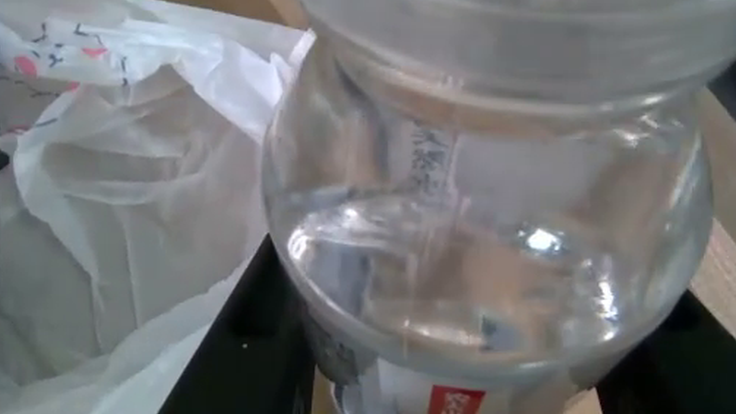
Prompt: What is the depth value of the spot at (233, 59)?
Response: 287mm

Prompt: What is the depth value of the spot at (120, 245)?
Response: 317mm

Prompt: What is the depth value of the spot at (135, 391)?
Response: 218mm

Prompt: What is the depth value of the spot at (51, 315)?
Response: 282mm

Prompt: What is the depth value of the spot at (240, 28)?
Response: 302mm

